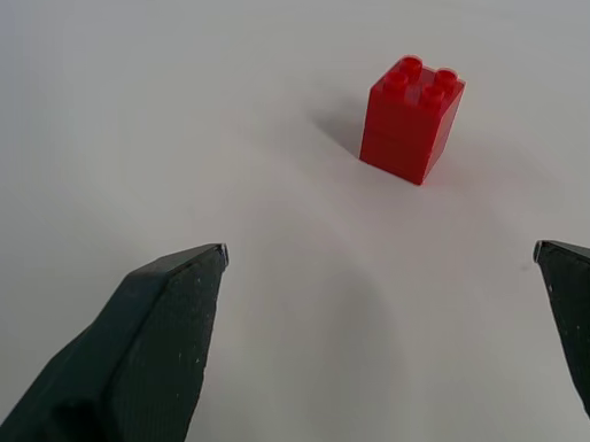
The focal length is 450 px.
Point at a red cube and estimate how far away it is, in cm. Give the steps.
Location: (412, 118)
Opposite edges: (386, 171), (428, 67)
Span in pixels = √((428 - 386)² + (171 - 67)²) = 112 px
Real span ≈ 4.7 cm
Depth = focal length · real span / span in pixels = 450 · 4.7 / 112 = 18.9 cm
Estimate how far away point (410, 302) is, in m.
0.159
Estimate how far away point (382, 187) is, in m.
0.195
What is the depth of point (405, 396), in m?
0.137
